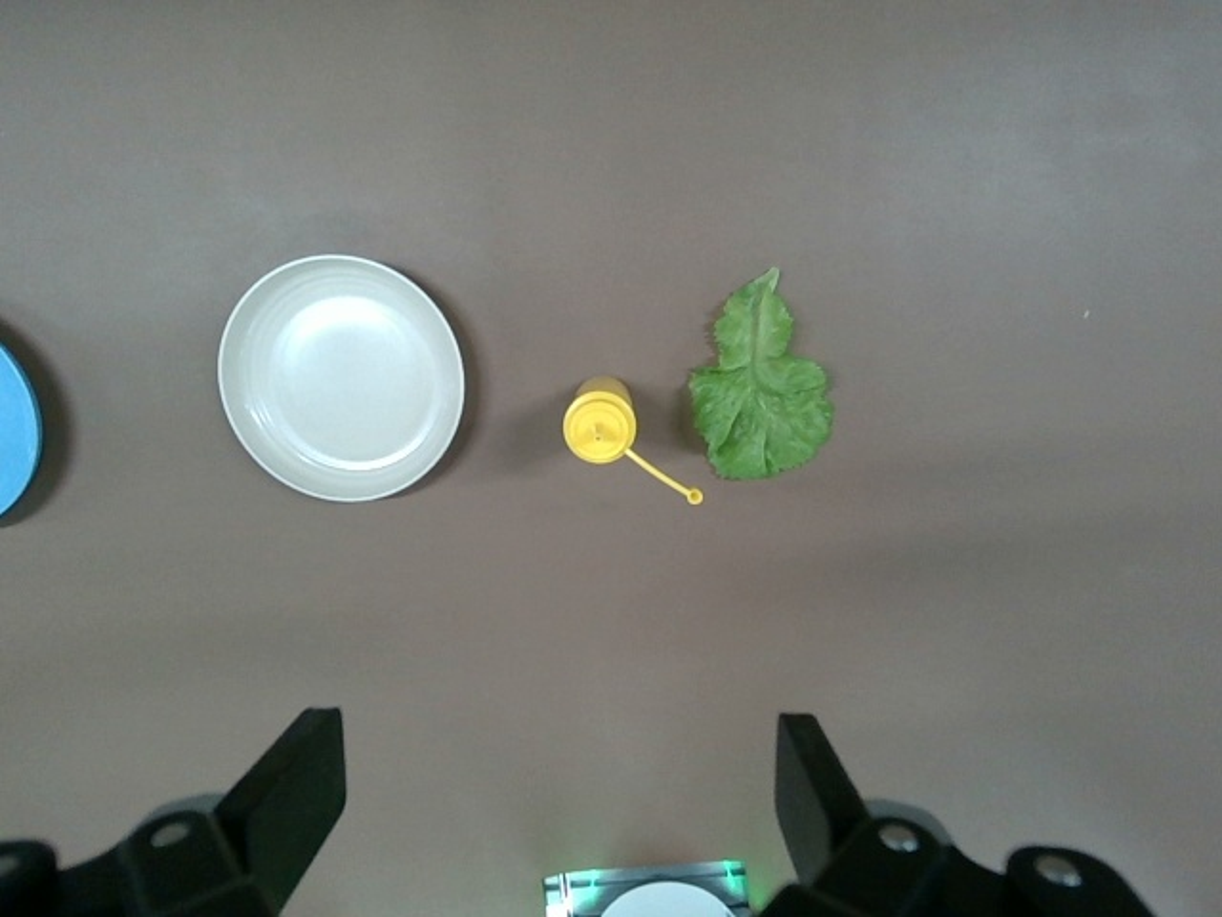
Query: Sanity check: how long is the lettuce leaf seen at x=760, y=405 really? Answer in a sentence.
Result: The estimated length of the lettuce leaf seen at x=760, y=405 is 14.0 centimeters.
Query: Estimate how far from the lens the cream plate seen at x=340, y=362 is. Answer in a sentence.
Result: In camera coordinates, the cream plate seen at x=340, y=362 has a depth of 60.7 centimeters.
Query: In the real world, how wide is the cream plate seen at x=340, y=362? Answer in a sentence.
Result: In reality, the cream plate seen at x=340, y=362 is 19.8 centimeters wide.
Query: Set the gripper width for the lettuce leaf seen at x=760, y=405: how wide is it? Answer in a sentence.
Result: A grasp on the lettuce leaf seen at x=760, y=405 requires a jaw opening of about 9.5 centimeters.
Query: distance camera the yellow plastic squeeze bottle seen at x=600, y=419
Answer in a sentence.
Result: Relative to the camera, the yellow plastic squeeze bottle seen at x=600, y=419 sits at a depth of 47.0 centimeters.
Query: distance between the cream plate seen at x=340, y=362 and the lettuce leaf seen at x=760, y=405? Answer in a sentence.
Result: A straight line from the cream plate seen at x=340, y=362 to the lettuce leaf seen at x=760, y=405 would be 34.7 centimeters long.
